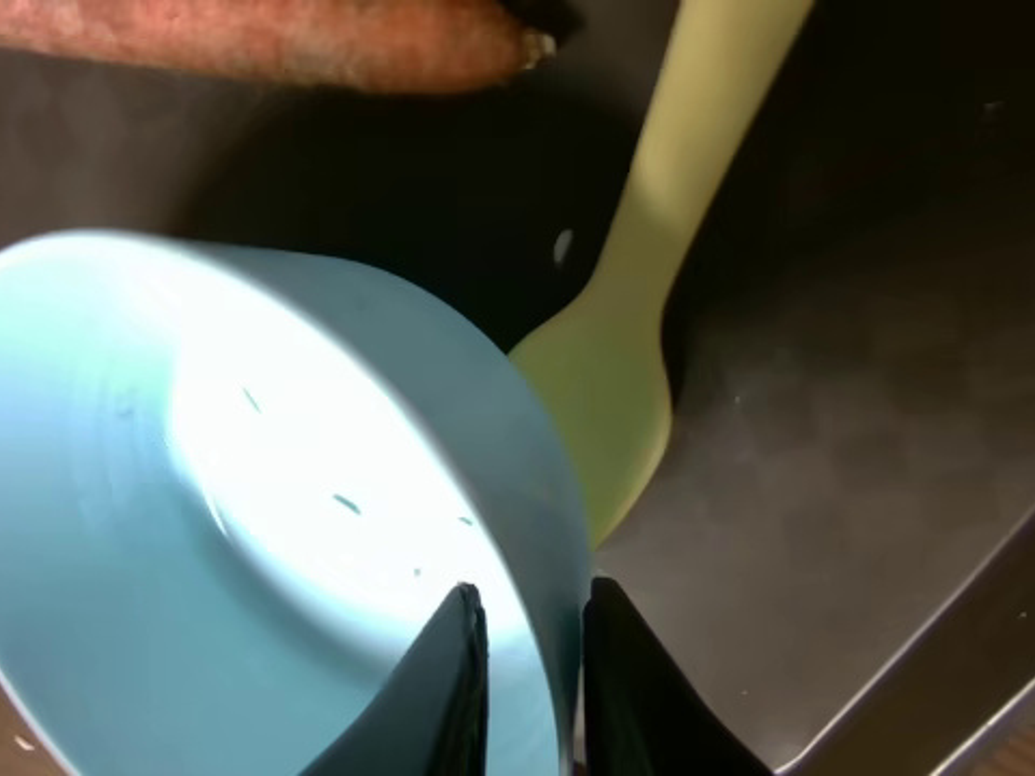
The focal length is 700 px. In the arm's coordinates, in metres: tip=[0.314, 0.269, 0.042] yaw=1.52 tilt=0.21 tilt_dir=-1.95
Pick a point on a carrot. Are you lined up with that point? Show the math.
Carrot: at (432, 46)
Going straight down, the gripper lands at: (570, 469)
Error right in the picture ~ -0.021 m
Error up in the picture ~ 0.077 m
Picture right, in the arm's axes = (cos(yaw), sin(yaw)) = (cos(1.52), sin(1.52)) = (0.051, 0.999)
Picture up, in the arm's axes = (-sin(yaw), cos(yaw)) = (-0.999, 0.051)
Move = error right * picture right + error up * picture up = -0.021 * (0.051, 0.999) + 0.077 * (-0.999, 0.051) = (-0.078, -0.017) m
New position = tip + move = (0.314, 0.269) + (-0.078, -0.017) = (0.236, 0.252) m
Length of the move = sqrt((-0.078)**2 + (-0.017)**2) = 0.080 m
Lined up (within 0.02 m)? 0.080 >= 0.02, so no
